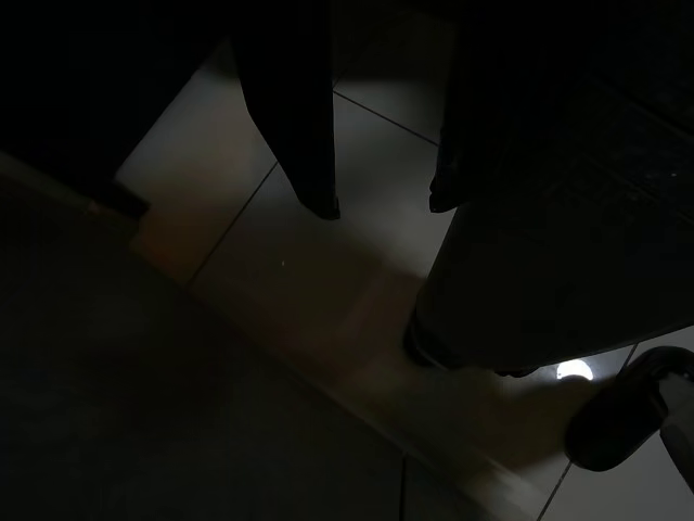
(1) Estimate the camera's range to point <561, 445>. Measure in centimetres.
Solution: 53.1 cm
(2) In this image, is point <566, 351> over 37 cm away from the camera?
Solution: No
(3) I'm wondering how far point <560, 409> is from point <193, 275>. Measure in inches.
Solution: 21.3 in
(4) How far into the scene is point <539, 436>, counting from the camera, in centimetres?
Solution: 53.7 cm
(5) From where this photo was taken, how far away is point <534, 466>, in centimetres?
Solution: 52.9 cm
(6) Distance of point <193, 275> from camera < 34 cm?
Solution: No
